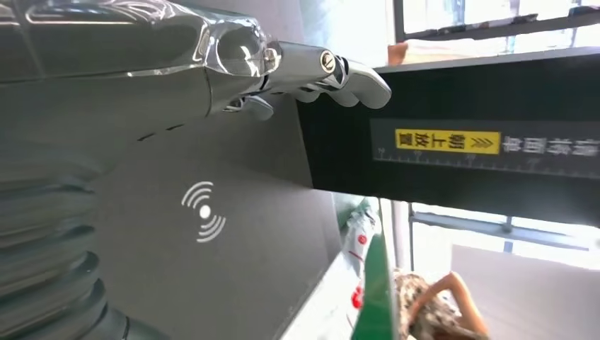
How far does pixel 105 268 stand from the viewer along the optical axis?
0.19 metres

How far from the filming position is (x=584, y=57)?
0.644 ft
